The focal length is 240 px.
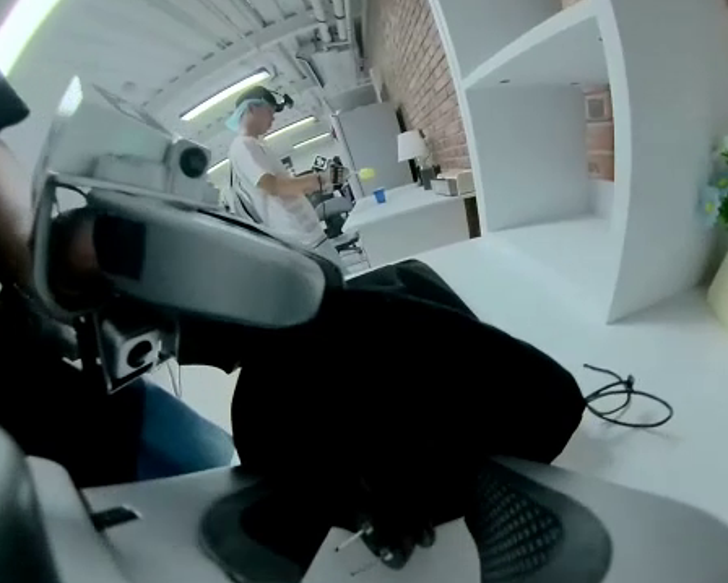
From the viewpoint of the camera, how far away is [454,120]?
103.7cm

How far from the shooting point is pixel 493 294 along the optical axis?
0.259 meters

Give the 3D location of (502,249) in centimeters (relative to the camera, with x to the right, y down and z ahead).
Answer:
(20.8, -7.1, 33.9)

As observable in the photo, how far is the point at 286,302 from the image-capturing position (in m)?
0.074

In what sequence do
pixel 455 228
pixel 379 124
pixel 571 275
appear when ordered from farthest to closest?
pixel 379 124, pixel 455 228, pixel 571 275

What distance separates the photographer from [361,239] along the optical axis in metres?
1.088

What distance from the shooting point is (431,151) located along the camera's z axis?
1560 mm

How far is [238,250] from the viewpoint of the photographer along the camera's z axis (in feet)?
0.229

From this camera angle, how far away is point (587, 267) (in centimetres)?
22.8

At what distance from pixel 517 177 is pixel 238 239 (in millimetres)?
432

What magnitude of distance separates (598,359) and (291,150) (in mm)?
3938

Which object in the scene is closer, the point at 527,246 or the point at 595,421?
the point at 595,421

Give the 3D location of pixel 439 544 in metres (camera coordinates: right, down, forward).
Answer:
(0.037, 0.141, 0.089)

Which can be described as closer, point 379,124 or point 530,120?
point 530,120

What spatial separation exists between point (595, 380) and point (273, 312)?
8.17 inches

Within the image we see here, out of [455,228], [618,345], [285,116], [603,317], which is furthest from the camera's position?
[285,116]

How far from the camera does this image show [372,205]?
1.360 m

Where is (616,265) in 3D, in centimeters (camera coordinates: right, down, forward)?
(19.4, -2.9, 13.3)

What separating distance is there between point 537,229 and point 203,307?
0.450 m

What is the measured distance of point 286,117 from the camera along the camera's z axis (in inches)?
124.25

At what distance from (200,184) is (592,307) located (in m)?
0.323

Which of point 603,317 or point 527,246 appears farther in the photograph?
point 527,246
